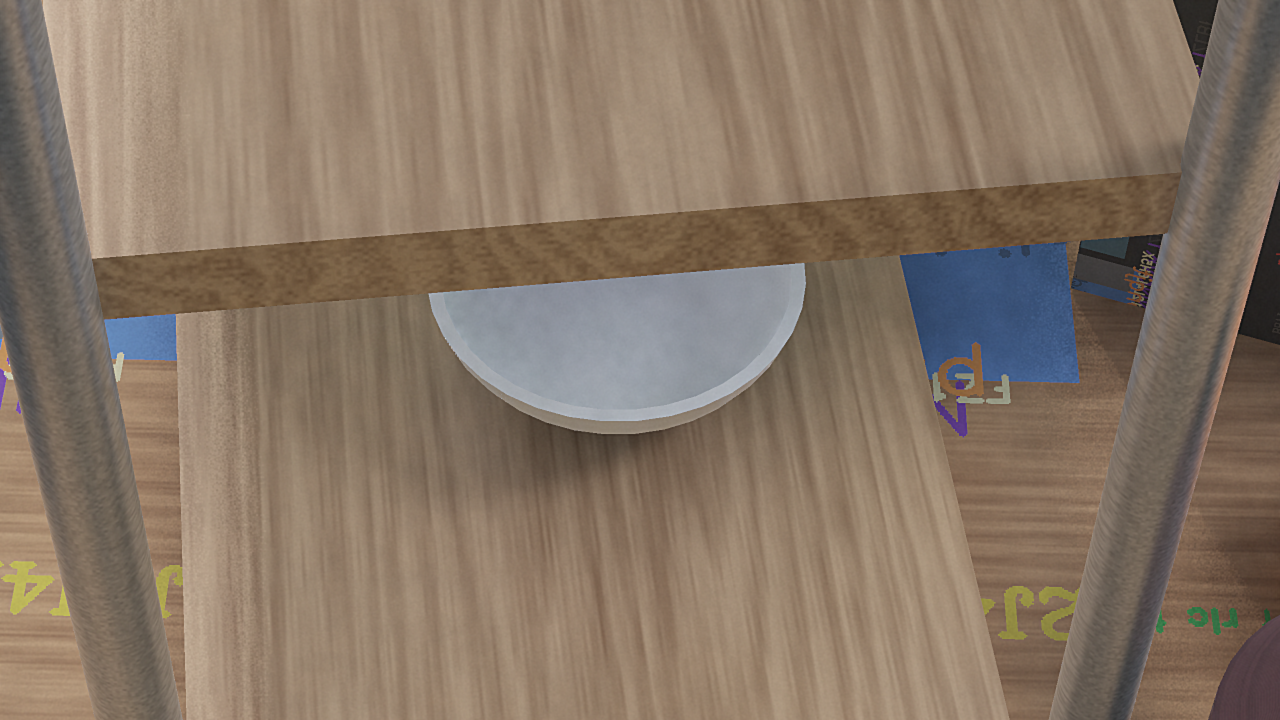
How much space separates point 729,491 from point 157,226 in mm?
239

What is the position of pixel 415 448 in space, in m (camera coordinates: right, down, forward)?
(-0.048, 0.019, 0.611)

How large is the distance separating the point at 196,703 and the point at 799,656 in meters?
0.120

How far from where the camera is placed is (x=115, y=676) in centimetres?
44.5

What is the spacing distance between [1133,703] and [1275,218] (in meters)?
0.163

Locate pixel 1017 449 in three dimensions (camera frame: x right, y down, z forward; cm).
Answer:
(8.2, 2.0, 62.9)

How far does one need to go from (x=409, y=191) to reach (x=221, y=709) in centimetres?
20.8

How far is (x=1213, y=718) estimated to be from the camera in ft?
1.567

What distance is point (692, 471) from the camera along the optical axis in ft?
1.995

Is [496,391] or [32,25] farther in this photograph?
[496,391]

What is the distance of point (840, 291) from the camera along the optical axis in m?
0.640

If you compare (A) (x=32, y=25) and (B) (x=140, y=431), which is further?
(B) (x=140, y=431)

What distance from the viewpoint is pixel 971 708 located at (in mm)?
572

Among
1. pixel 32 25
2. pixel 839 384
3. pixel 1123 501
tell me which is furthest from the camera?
pixel 839 384

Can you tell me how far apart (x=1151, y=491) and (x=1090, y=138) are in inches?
2.69

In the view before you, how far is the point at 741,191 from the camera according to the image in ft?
1.282

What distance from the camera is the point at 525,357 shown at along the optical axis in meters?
0.621

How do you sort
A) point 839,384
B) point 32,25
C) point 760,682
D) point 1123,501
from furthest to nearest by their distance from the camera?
1. point 839,384
2. point 760,682
3. point 1123,501
4. point 32,25

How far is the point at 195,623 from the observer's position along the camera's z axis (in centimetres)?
58.2

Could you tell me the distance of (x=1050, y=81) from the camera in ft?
1.329

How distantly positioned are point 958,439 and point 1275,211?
84 millimetres

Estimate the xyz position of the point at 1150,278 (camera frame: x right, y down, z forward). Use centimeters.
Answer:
(11.4, -1.8, 64.6)
